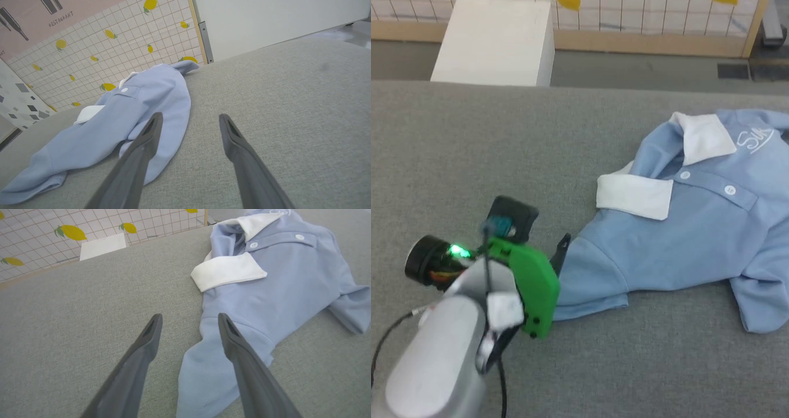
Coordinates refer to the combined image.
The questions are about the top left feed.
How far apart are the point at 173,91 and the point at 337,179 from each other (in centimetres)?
21.5

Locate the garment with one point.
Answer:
(130, 122)

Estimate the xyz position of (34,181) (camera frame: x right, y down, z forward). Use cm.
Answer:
(-23.2, 11.9, 20.4)

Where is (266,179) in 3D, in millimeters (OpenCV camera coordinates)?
(34, 32, 59)

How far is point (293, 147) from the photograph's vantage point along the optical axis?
0.475 ft

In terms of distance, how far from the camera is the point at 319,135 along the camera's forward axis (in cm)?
14.6

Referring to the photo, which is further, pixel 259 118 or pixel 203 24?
pixel 203 24

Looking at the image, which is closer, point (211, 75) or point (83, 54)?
point (211, 75)

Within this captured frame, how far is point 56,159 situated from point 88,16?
839mm

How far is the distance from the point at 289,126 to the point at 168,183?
156mm

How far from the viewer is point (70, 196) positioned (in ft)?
0.633

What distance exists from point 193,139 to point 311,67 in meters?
0.247

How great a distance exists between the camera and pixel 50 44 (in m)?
0.831

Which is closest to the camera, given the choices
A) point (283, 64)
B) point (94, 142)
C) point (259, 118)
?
point (259, 118)

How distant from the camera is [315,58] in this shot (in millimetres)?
267

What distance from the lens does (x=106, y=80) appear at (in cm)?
98.9

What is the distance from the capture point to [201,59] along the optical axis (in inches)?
35.36

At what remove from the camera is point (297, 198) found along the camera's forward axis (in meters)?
0.114
